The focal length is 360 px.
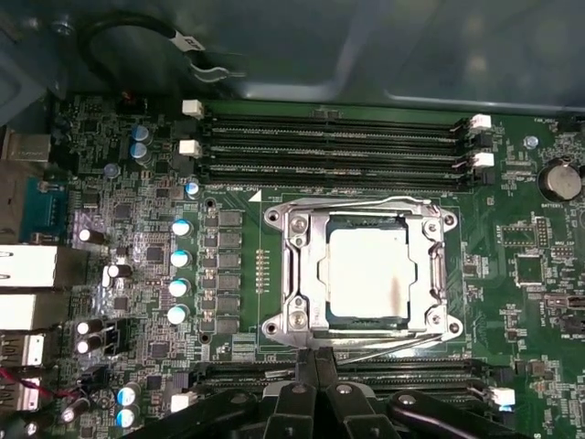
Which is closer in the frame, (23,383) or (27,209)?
(23,383)

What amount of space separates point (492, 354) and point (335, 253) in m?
0.10

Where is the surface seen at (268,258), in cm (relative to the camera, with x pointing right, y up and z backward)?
(-1.2, -1.7, -18.5)

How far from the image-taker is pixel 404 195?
196 millimetres

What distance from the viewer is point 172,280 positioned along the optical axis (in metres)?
0.18

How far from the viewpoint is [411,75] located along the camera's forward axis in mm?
175

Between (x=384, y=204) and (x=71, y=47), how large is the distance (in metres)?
0.16

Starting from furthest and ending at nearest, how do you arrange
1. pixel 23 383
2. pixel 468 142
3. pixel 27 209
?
pixel 468 142
pixel 27 209
pixel 23 383

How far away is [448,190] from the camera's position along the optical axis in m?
0.20

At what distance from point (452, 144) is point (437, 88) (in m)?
0.03

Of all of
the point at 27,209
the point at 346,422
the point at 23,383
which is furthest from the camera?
the point at 27,209

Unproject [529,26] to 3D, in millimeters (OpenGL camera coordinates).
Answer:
(93, 77, -140)

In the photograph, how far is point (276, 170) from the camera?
0.19 meters

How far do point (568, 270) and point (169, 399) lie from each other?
221 millimetres

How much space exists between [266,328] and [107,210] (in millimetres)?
100

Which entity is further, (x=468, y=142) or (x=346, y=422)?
(x=468, y=142)

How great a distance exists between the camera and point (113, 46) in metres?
0.15

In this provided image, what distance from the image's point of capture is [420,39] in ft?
0.49

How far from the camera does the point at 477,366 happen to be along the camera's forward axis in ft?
0.59

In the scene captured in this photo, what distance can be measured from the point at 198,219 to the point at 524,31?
164mm

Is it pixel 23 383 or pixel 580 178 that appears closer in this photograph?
pixel 23 383

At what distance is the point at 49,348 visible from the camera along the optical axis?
0.530 ft

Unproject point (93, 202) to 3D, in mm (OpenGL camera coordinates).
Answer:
(-99, 11, -181)
